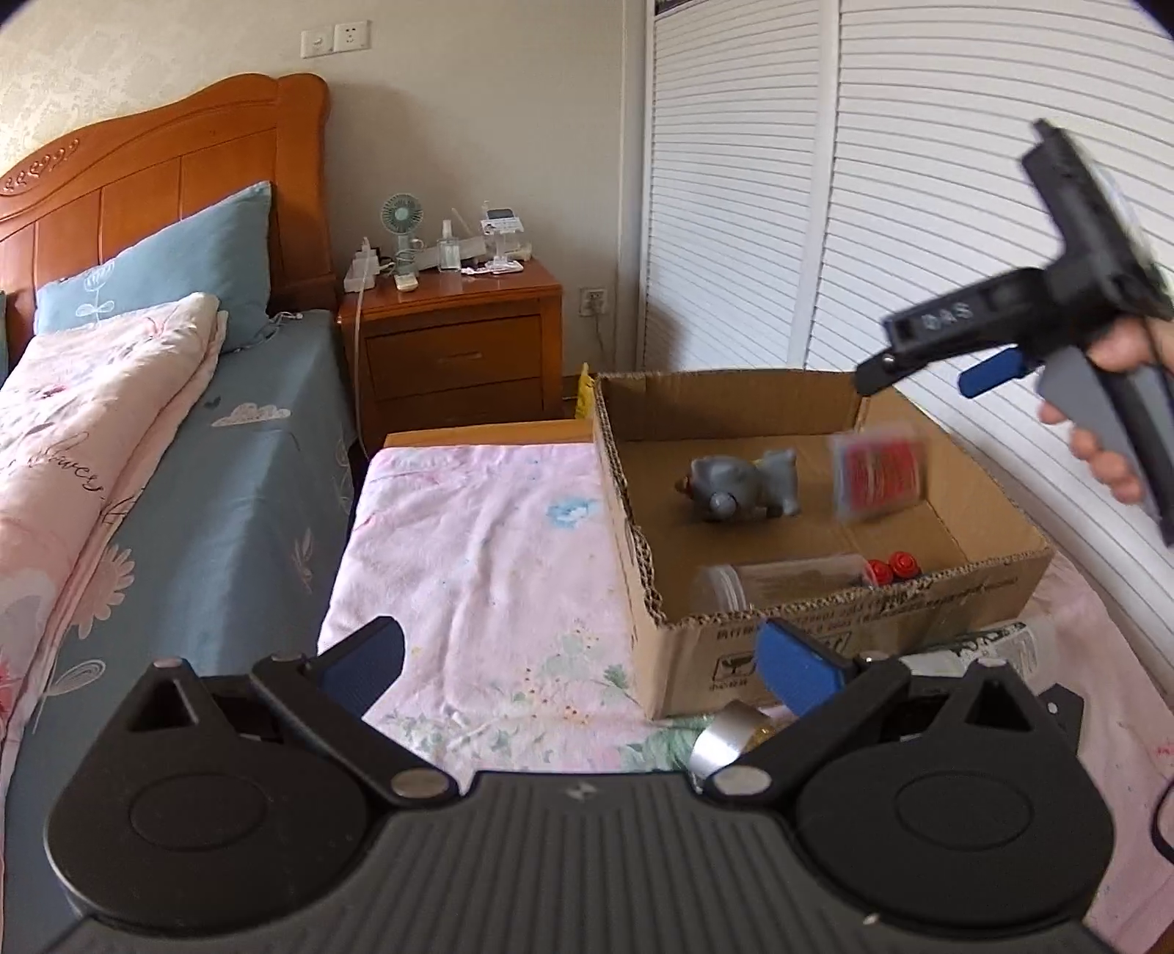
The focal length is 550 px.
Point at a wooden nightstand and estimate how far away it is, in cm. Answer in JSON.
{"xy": [450, 352], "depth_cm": 111.7}
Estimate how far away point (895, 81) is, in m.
0.474
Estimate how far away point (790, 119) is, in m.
0.718
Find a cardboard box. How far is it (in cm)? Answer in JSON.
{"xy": [784, 409], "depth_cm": 44.0}
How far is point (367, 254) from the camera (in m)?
1.094
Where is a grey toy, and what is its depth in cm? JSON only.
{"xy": [723, 488], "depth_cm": 32.4}
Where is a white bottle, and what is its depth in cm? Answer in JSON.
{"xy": [1025, 641], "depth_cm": 19.7}
